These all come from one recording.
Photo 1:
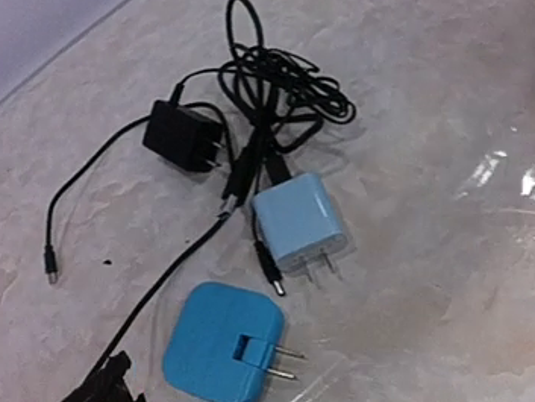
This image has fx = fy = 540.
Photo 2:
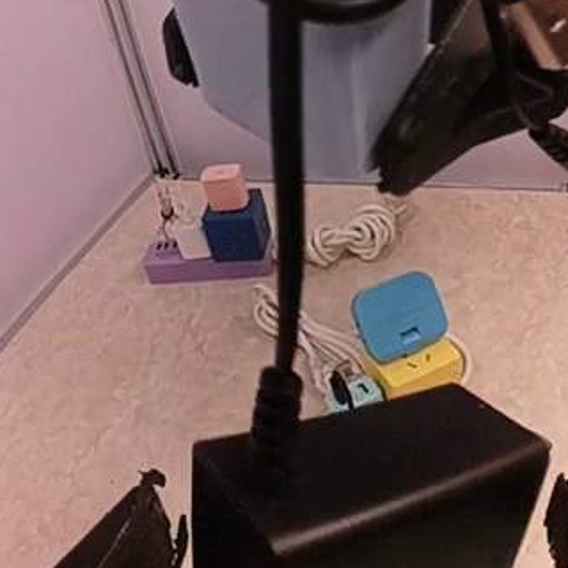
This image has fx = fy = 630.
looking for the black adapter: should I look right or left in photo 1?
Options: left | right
left
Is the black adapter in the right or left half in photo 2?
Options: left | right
right
